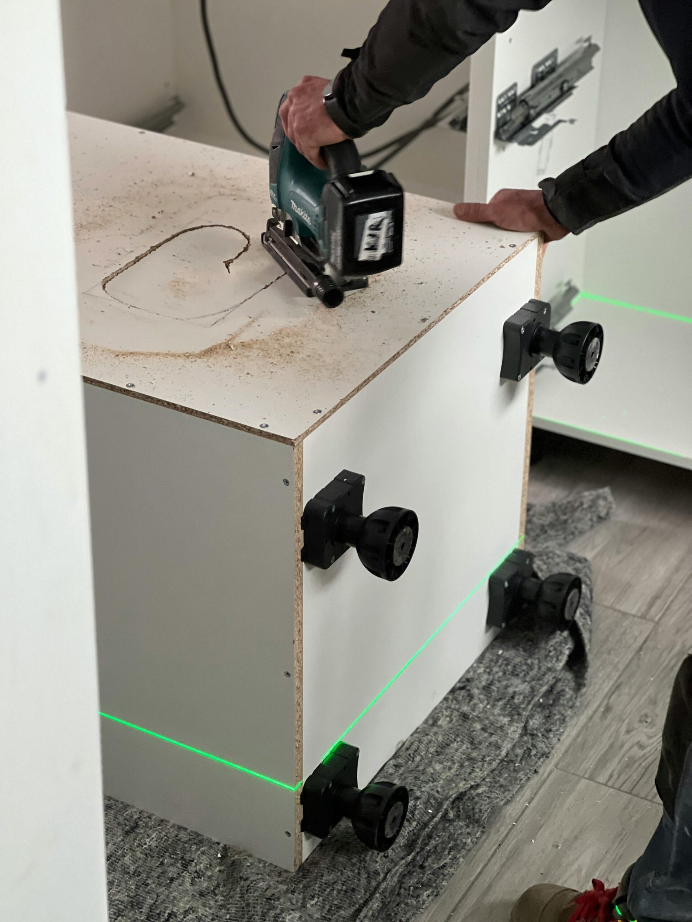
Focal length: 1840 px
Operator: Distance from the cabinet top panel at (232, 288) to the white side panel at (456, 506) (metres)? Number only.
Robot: 0.43
